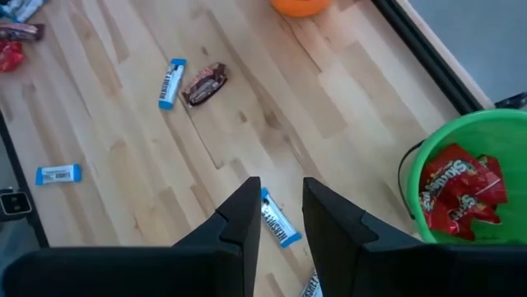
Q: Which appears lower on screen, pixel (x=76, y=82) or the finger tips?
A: the finger tips
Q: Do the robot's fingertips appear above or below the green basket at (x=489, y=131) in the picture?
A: below
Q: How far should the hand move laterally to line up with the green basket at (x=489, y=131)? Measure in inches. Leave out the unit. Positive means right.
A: 9.5
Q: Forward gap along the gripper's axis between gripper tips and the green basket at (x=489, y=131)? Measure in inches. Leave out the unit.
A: 7.3
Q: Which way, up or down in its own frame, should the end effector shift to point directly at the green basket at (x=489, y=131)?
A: down
